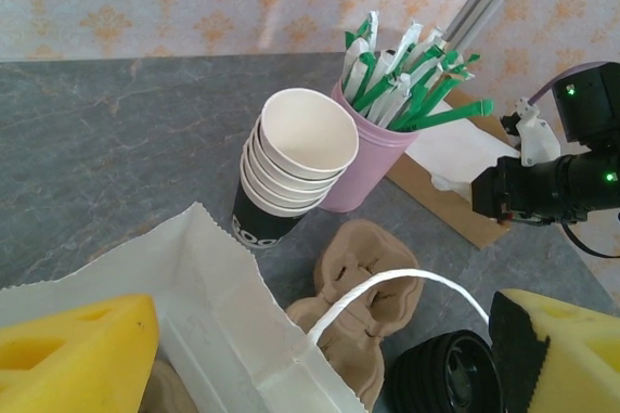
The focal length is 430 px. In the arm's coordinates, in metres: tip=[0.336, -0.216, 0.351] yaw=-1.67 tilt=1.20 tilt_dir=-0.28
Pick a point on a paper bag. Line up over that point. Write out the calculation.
Paper bag: at (245, 361)
Where the gripper would land: below the picture
Offset right in the picture ≈ 0.012 m
Offset up in the picture ≈ 0.020 m
Picture right, in the arm's axes = (cos(yaw), sin(yaw)) = (cos(-1.67), sin(-1.67)) = (-0.099, -0.995)
Picture up, in the arm's axes = (-sin(yaw), cos(yaw)) = (0.995, -0.099)
Move = offset right × picture right + offset up × picture up = 0.012 × (-0.099, -0.995) + 0.020 × (0.995, -0.099) = (0.019, -0.014) m
Goal = tip + move = (0.336, -0.216) + (0.019, -0.014) = (0.355, -0.230) m
Length of the move = √(0.019² + (-0.014)²) = 0.024 m
Lined up already (within 0.02 m)? 0.024 ≥ 0.02, so no
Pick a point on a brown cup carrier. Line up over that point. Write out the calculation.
Brown cup carrier: at (362, 249)
Where the gripper would land: below the picture
Offset right in the picture ≈ 0.171 m
Offset up in the picture ≈ 0.195 m
Picture right, in the arm's axes = (cos(yaw), sin(yaw)) = (cos(-1.67), sin(-1.67)) = (-0.099, -0.995)
Picture up, in the arm's axes = (-sin(yaw), cos(yaw)) = (0.995, -0.099)
Move = offset right × picture right + offset up × picture up = 0.171 × (-0.099, -0.995) + 0.195 × (0.995, -0.099) = (0.177, -0.189) m
Goal = tip + move = (0.336, -0.216) + (0.177, -0.189) = (0.513, -0.405) m
Length of the move = √(0.177² + (-0.189)²) = 0.259 m
Lined up already (within 0.02 m)? 0.259 ≥ 0.02, so no
